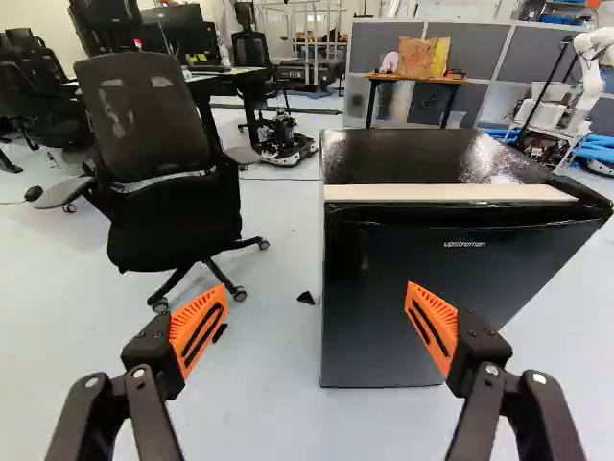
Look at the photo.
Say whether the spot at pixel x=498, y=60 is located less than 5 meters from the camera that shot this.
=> yes
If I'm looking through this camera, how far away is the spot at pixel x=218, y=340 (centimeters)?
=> 100.5 centimeters
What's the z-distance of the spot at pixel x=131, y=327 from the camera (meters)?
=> 1.057 meters
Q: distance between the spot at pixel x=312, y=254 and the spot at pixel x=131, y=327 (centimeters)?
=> 96.2 centimeters
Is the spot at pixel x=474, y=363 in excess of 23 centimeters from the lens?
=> no
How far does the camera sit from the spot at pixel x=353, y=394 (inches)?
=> 33.2 inches
